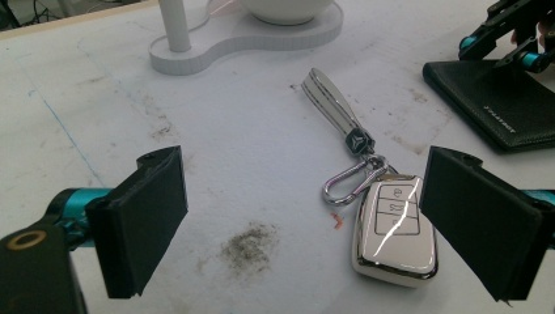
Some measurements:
Sliding the white key fob over to the carabiner clip would move it in the image in this vertical direction: up.
Answer: to be horizontally centred in the photo, the white key fob moves left.
